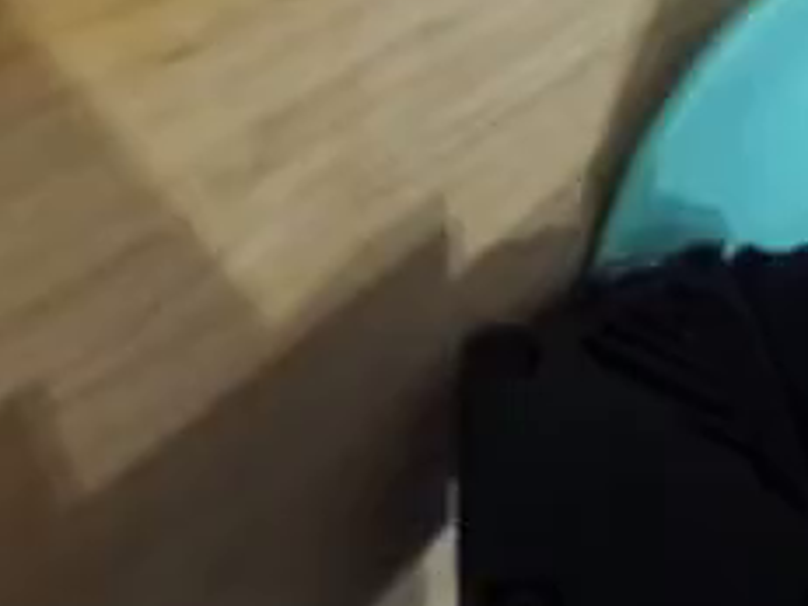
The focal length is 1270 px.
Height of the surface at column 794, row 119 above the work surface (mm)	23
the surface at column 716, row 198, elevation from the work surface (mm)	18
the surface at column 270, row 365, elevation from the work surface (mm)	0
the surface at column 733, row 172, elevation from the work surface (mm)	19
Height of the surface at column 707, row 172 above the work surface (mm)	17
